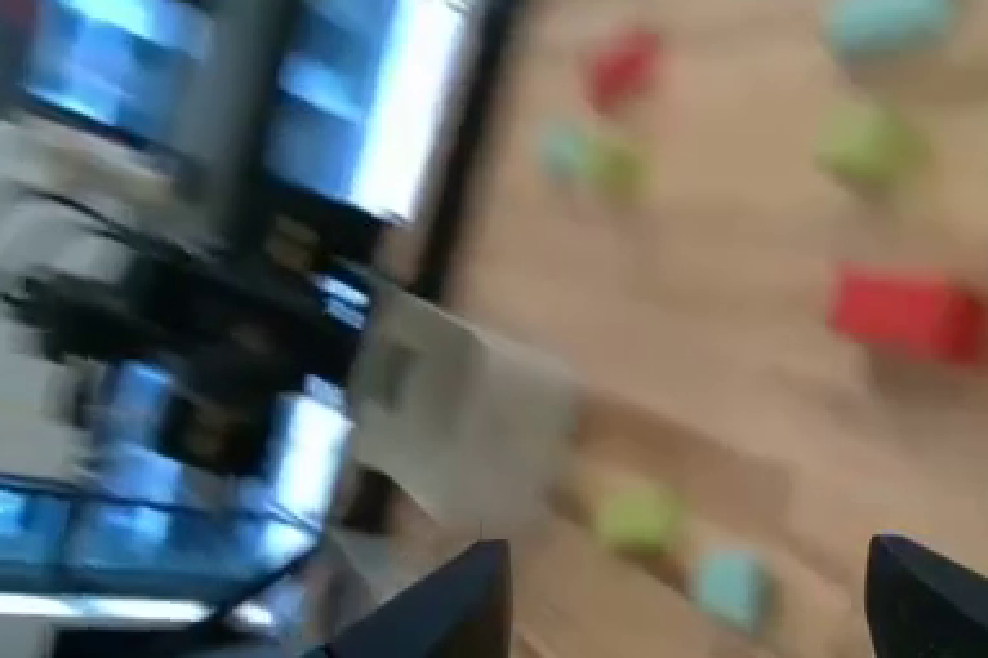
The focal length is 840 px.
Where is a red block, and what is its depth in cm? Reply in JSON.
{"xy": [909, 313], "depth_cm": 33.9}
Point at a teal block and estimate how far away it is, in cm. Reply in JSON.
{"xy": [893, 11], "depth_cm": 39.2}
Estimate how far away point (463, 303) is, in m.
0.739
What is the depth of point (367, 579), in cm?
60.4
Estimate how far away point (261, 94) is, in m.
1.000
